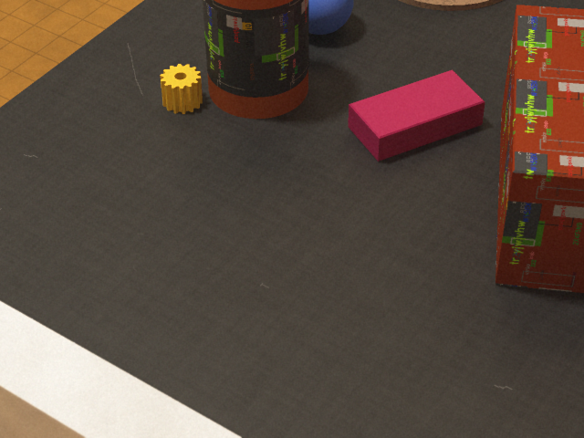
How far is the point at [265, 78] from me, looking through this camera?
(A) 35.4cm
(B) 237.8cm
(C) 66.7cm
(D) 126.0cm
C
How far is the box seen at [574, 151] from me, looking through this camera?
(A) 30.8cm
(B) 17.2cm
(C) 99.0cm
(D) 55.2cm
D
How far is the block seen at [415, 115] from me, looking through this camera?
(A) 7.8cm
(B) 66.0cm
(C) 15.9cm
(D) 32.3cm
B
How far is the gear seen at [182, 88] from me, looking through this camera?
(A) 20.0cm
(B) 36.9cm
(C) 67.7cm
C
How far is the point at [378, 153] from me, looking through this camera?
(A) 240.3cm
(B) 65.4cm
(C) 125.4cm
B
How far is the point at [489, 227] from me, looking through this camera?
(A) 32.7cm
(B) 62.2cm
B
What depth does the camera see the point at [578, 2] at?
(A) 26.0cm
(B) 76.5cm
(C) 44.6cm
B
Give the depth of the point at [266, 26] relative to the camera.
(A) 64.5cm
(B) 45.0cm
A
